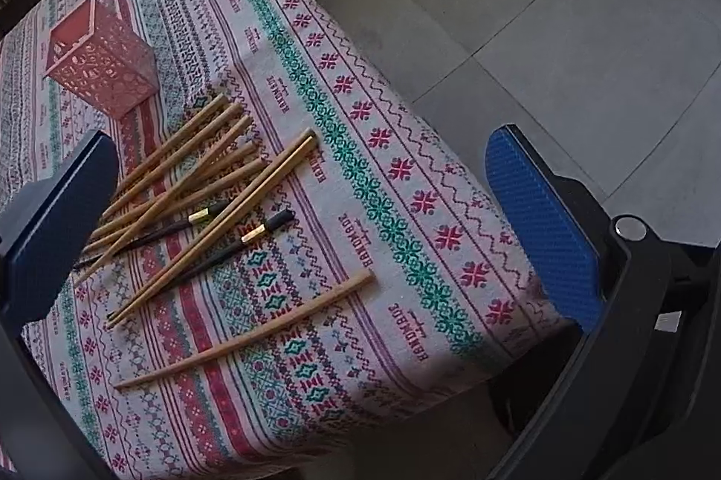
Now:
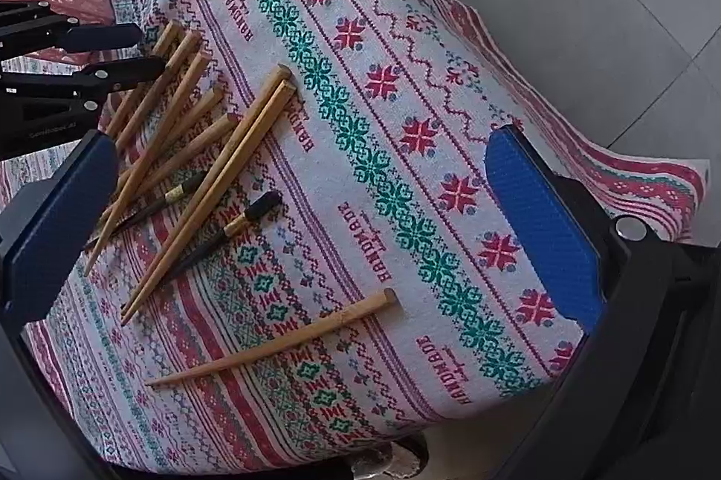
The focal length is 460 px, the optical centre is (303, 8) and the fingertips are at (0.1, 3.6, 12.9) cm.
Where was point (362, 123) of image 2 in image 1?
[363, 162]
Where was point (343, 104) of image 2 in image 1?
[352, 151]
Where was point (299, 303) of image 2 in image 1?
[296, 291]
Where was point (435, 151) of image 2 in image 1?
[410, 177]
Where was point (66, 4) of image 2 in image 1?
[129, 65]
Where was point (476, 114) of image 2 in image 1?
[437, 158]
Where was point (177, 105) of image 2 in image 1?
[213, 154]
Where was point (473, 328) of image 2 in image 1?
[430, 292]
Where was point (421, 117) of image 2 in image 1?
[403, 158]
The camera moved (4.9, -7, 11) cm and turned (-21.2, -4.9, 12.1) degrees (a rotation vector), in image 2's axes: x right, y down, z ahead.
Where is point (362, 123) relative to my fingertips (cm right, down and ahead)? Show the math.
Match in image 1: (363, 162)
Lens distortion: small
With the camera's turn undone = (363, 162) rotated by (21.2, 4.9, -12.1) degrees = (412, -31)
Parallax in y = -31 - 123 = -154 px
Pixels from centre = -31 - 8 = -39 px
Depth = (focal length * move down - pixels from centre * move ahead) / parallax = (460 * (-7) - (-39) * 11) / (-154) = (-3220 - (-429)) / (-154) = -2791 / (-154) = 18.1 cm
Right of the camera = (x - centre x) * depth / focal length = (362 - 303) * 18.1 / 460 = 2.3 cm
Down from the camera = (y - centre y) * depth / focal length = (123 - 8) * 18.1 / 460 = 4.5 cm
Offset = (right, down, depth) - fingertips = (2.3, 4.5, 18.1) - (0.1, 3.6, 12.9) = (2.2, 0.9, 5.2) cm
Between the fingers? no
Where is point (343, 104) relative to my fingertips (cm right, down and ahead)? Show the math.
Match in image 1: (352, 151)
Lens distortion: small
With the camera's turn undone = (352, 151) rotated by (21.2, 4.9, -12.1) degrees = (400, -39)
Parallax in y = -39 - 104 = -143 px
Pixels from centre = -39 - 8 = -47 px
Depth = (focal length * move down - pixels from centre * move ahead) / parallax = (460 * (-7) - (-47) * 11) / (-143) = (-3220 - (-517)) / (-143) = -2703 / (-143) = 18.9 cm
Right of the camera = (x - centre x) * depth / focal length = (343 - 303) * 18.9 / 460 = 1.6 cm
Down from the camera = (y - centre y) * depth / focal length = (104 - 8) * 18.9 / 460 = 3.9 cm
Offset = (right, down, depth) - fingertips = (1.6, 3.9, 18.9) - (0.1, 3.6, 12.9) = (1.5, 0.3, 6.0) cm
Between the fingers? no
